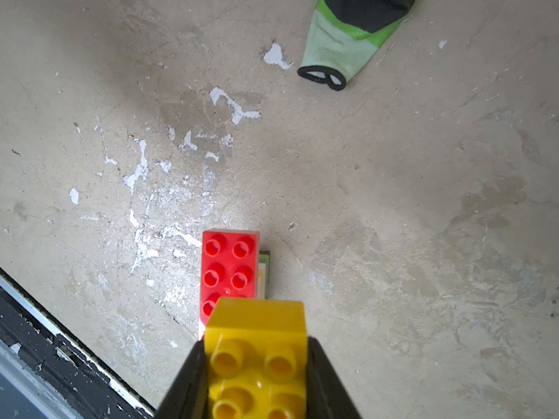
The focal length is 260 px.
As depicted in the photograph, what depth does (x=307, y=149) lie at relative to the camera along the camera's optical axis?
10.99 inches

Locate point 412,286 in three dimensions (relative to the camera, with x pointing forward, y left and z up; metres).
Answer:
(0.281, -0.132, -0.072)

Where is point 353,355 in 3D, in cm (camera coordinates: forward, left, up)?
(28.4, -7.5, -14.1)

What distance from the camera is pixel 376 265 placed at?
0.28 m

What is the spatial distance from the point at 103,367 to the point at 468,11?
0.53 m

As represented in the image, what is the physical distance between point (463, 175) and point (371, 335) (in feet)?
0.57

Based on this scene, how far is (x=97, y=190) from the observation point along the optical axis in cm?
28.4

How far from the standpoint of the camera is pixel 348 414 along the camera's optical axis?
6.7 cm

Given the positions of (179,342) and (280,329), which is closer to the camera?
(280,329)

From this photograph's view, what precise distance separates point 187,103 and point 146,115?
50 millimetres

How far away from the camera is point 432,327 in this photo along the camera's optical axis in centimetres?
28.2

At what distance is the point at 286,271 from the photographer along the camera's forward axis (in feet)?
0.93

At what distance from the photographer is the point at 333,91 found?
277 millimetres

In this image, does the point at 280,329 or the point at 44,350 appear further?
the point at 44,350

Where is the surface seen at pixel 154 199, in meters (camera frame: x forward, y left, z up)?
(0.283, 0.143, 0.010)

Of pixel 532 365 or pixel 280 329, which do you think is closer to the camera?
pixel 280 329

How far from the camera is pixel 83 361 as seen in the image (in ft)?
0.95

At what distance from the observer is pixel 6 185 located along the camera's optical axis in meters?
0.29

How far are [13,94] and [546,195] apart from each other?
58.6 cm

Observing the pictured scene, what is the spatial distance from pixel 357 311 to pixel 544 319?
0.17m

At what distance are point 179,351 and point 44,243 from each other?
202 millimetres
